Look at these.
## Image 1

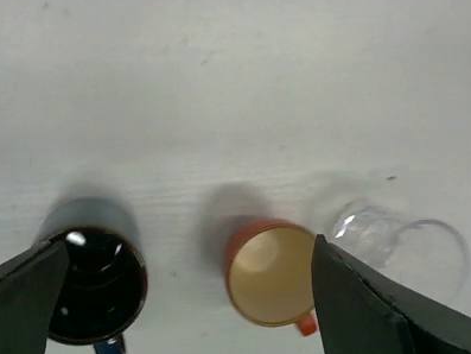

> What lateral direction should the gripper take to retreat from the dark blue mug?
right
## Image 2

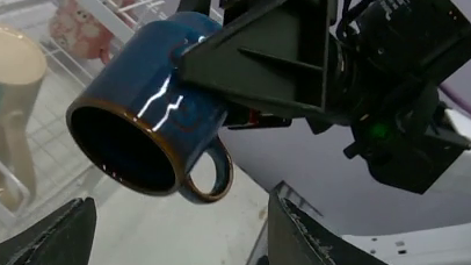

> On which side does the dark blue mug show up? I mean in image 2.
left
